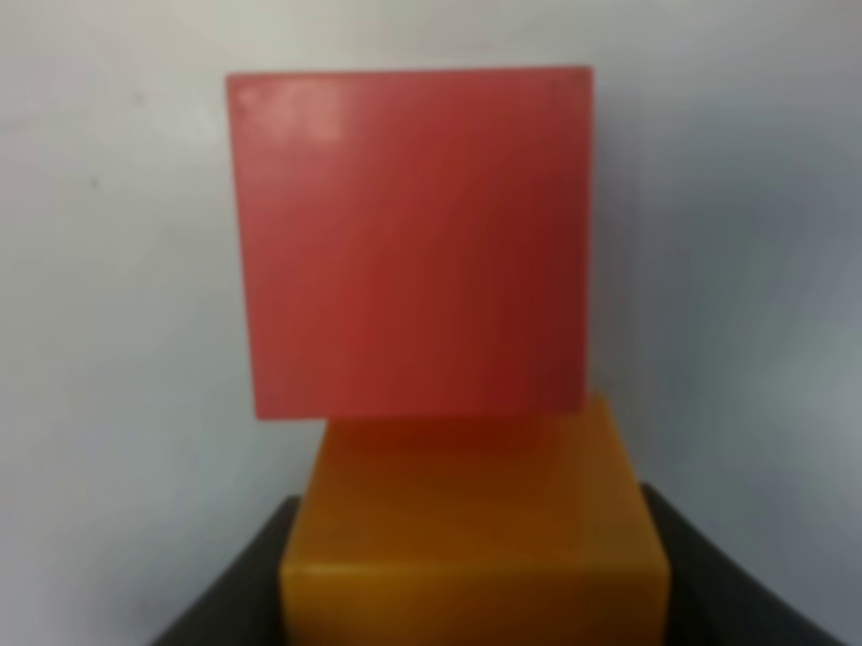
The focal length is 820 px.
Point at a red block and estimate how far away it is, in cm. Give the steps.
Location: (414, 202)
Endpoints: (243, 247), (588, 240)
Size in pixels = √((588 − 243)² + (247 − 240)²) = 345 px
True size ≈ 4.1 cm
Depth = focal length × true size / size in pixels = 820 × 4.1 / 345 = 9.7 cm
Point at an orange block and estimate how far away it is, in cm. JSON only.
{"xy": [445, 532], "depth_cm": 10.2}
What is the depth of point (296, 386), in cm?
10.0
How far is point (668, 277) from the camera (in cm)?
14.4
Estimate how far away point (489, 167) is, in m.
0.095
